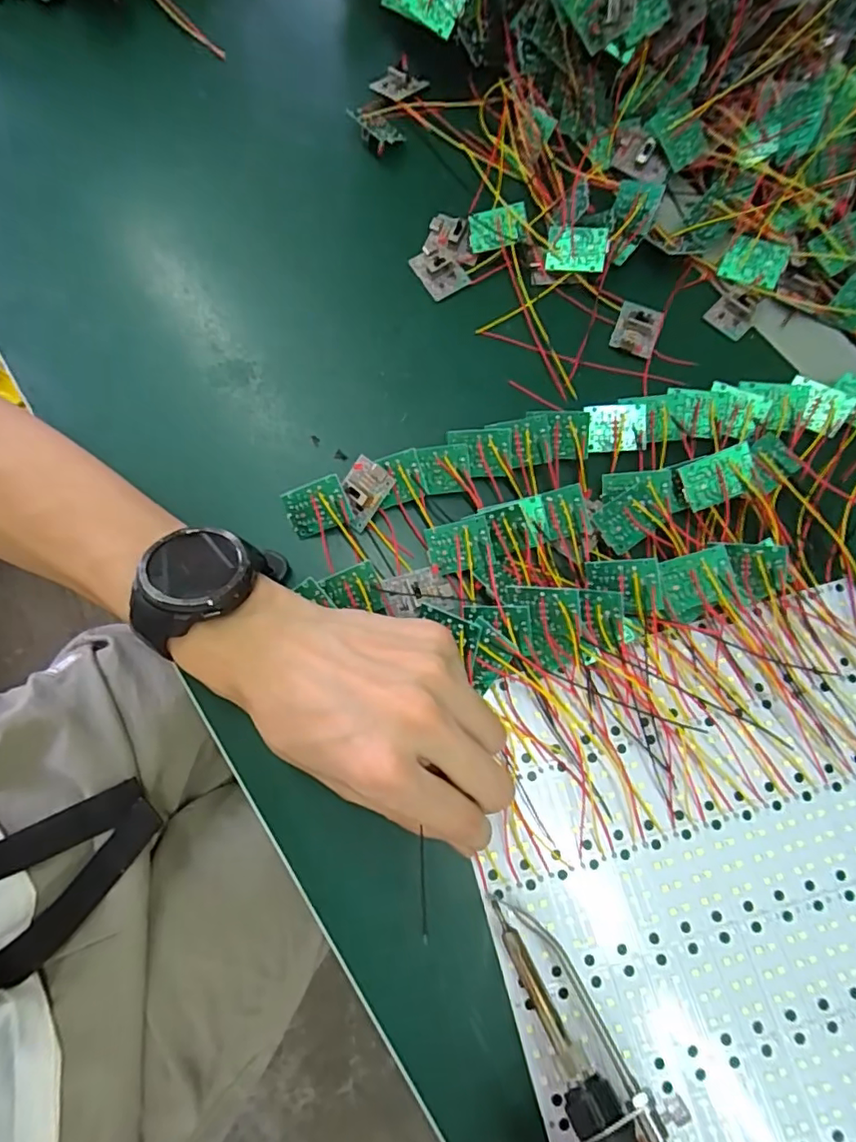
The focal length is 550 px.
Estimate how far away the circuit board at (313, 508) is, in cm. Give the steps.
Opposite edges: (287, 517), (344, 497)
Actual span ≈ 3.3 cm
Span in the image = √((344 - 287)² + (517 - 497)²) = 60 px
Depth = focal length × actual span / span in the image = 550 × 3.3 / 60 = 30.2 cm
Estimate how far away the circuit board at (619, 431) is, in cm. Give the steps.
Opposite edges: (588, 428), (646, 428)
Actual span ≈ 3.4 cm
Span in the image = 646 - 588 = 58 px
Depth = focal length × actual span / span in the image = 550 × 3.4 / 58 = 32.2 cm
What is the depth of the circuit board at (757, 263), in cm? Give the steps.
Opposite edges: (722, 256), (784, 271)
Actual span ≈ 4.0 cm
Span in the image = √((784 - 722)² + (271 - 256)²) = 64 px
Depth = focal length × actual span / span in the image = 550 × 4.0 / 64 = 34.4 cm
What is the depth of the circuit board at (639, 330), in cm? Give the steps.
Opposite edges: (645, 306), (627, 353)
Actual span ≈ 3.1 cm
Span in the image = √((645 - 627)² + (353 - 306)²) = 50 px
Depth = focal length × actual span / span in the image = 550 × 3.1 / 50 = 34.1 cm
